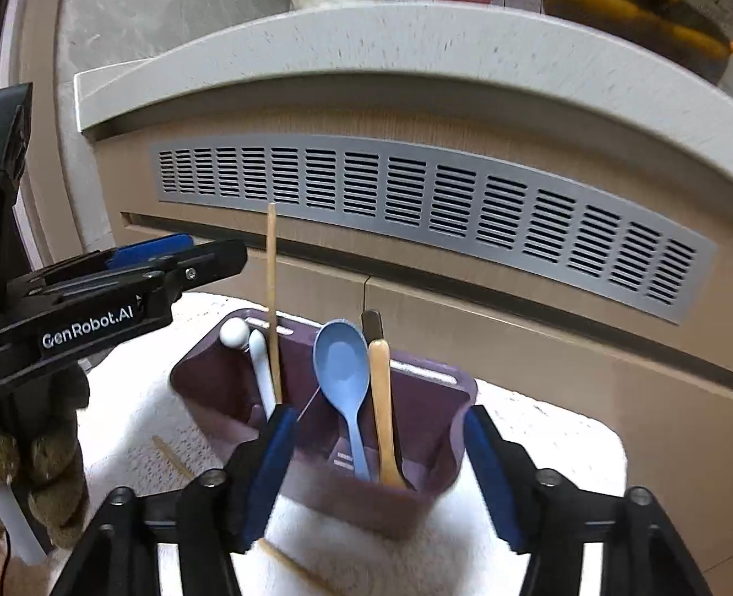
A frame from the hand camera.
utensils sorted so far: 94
Q1. How far away does the purple plastic utensil holder near x=425, y=416 sit from the point where this was shot?
A1. 21.6 centimetres

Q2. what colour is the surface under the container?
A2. white

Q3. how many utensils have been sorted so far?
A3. 94 utensils have been sorted so far.

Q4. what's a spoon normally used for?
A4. it's used for scooping, stirring or eating food.

Q5. Seen from the camera, which is farther off, point x=365, y=391 or the spot near x=546, y=444?
A5. The spot near x=546, y=444

Q6. Can you tell how far the spot near x=258, y=356 is from the camera?
A6. 22.1 centimetres

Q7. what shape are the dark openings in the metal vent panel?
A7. narrow horizontal slots

